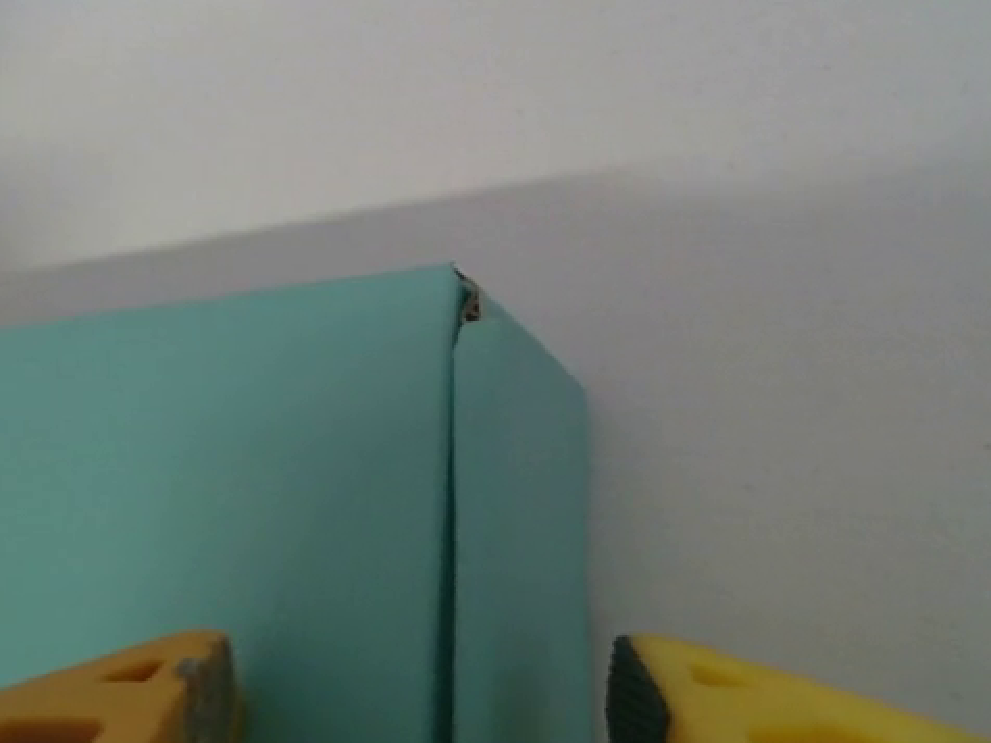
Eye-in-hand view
- If I want the fingers aimed exactly at the box at (329,473), how do I shift them without going forward (inches)?
- Left by 0.5 in; up by 0.8 in.
- Forward distance along the approach axis, fingertips to the box at (329,473) (inches)?
- ~0.5 in.
